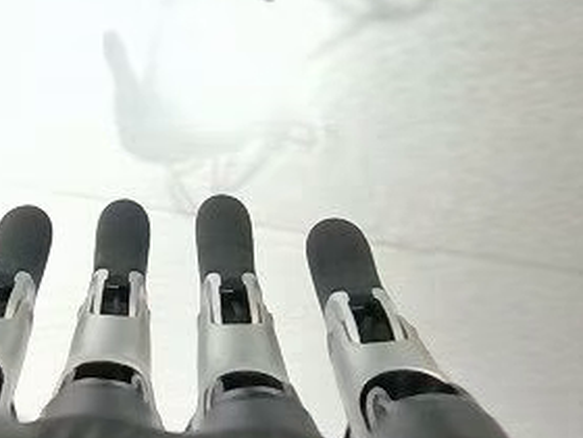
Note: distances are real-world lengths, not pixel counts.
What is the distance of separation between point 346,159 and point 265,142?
6.9cm

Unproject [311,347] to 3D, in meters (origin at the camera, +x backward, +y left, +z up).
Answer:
(-0.619, -0.017, -0.123)

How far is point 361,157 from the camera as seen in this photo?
1.834 ft

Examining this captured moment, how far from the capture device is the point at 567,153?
569 mm

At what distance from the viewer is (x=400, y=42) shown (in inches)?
20.80

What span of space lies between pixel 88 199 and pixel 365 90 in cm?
25.6

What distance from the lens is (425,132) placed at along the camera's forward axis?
0.555 metres

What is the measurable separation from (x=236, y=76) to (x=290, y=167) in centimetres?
9.3

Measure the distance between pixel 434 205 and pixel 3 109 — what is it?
1.265 ft

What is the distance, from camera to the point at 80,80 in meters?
0.513

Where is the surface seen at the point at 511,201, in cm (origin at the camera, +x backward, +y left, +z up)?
(-58.1, -17.3, 1.4)

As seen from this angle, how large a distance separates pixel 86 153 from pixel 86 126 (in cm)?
2.5

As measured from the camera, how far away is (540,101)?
1.813 ft

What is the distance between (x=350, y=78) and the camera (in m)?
0.535

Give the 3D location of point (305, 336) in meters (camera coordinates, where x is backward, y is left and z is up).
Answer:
(-0.615, -0.011, -0.113)

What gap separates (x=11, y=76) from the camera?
505 mm

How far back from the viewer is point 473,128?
0.557 meters

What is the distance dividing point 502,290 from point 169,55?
1.166ft
